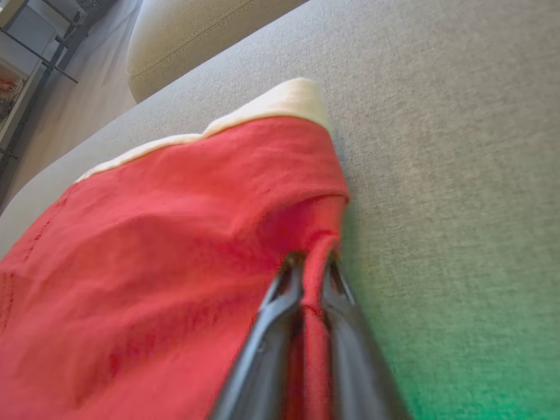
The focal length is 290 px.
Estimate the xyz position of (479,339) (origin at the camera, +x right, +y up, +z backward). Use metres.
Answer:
(0.055, -0.036, -0.072)

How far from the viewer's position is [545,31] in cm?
9.3

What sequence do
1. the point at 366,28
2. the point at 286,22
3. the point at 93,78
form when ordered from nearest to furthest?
the point at 366,28 → the point at 286,22 → the point at 93,78

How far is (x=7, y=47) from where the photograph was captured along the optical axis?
6.622ft

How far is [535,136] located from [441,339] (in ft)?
0.227

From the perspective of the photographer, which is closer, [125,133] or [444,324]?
[444,324]

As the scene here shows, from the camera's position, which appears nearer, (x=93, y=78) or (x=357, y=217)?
(x=357, y=217)

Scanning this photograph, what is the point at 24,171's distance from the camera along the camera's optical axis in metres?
1.918

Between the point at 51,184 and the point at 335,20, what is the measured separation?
329 mm

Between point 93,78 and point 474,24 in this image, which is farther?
point 93,78

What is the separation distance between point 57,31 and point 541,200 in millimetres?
3300

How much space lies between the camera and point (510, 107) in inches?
3.55

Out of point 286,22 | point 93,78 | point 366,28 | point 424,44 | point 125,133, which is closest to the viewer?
point 424,44

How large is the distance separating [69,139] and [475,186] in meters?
2.000

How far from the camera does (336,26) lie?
157 mm

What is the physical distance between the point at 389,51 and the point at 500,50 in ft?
0.144

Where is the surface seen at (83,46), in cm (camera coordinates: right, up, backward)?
(-143.4, 119.7, -226.9)

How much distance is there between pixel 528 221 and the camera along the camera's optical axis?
0.076 m

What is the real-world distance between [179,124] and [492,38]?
0.178 m

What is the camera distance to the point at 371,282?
0.094m

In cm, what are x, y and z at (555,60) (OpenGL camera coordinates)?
(9.1, 5.0, -8.8)

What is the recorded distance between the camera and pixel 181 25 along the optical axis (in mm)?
432

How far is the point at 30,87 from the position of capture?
2.132m
